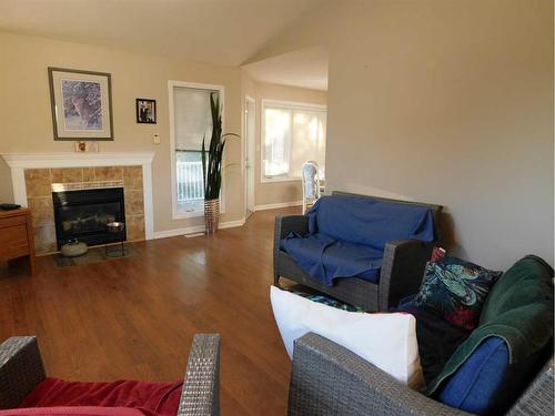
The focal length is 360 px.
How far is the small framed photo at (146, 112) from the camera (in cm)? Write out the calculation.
Edges: (146, 98), (146, 124)
Real span ≈ 31.7 cm
Apparent span = 124 − 98 = 26 px
Distance = focal length × real span ÷ apparent span = 360 × 31.7 ÷ 26 = 438.9 cm
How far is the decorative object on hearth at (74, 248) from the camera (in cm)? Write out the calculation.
Edges: (60, 252), (87, 245)
Real span ≈ 31.5 cm
Apparent span = √((87 − 60)² + (252 − 245)²) = 28 px
Distance = focal length × real span ÷ apparent span = 360 × 31.5 ÷ 28 = 405.0 cm
